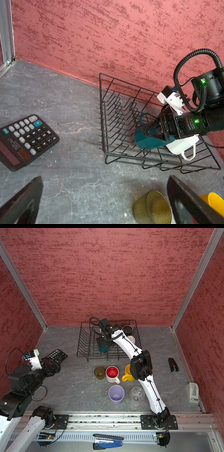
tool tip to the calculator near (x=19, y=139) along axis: 0.203 metres
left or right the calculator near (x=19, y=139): Left
